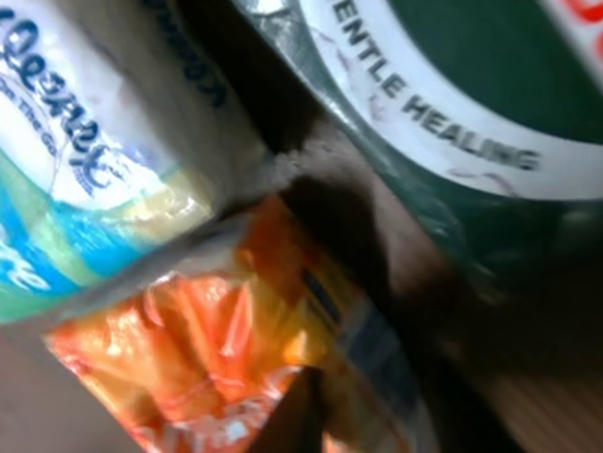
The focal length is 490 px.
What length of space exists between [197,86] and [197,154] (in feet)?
0.041

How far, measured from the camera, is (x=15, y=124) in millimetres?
77

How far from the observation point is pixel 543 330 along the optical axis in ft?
0.281

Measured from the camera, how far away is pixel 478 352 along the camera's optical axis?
9.4 centimetres

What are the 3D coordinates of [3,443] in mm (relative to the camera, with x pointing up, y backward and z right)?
(-91, -221, -124)

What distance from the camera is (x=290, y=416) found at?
73 mm

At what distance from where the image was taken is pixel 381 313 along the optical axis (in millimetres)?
100

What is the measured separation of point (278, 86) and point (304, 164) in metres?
0.015

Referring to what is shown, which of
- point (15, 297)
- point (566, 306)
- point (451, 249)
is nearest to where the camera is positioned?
point (451, 249)

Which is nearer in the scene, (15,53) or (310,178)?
(15,53)

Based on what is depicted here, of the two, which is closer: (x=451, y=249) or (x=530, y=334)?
(x=451, y=249)

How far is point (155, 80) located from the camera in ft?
0.241

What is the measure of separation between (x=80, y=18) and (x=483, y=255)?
6.2 cm

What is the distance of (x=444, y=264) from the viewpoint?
0.089 meters

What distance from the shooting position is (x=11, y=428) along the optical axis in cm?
21.1

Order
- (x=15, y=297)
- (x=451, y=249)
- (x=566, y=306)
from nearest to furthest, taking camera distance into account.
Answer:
(x=451, y=249), (x=566, y=306), (x=15, y=297)

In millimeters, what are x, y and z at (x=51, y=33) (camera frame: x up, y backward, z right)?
(26, -70, -33)

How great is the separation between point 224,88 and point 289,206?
2.6 cm

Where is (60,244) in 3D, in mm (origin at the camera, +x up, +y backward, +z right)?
(-3, -86, -39)

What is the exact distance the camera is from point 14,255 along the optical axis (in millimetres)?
92

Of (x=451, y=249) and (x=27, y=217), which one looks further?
(x=27, y=217)
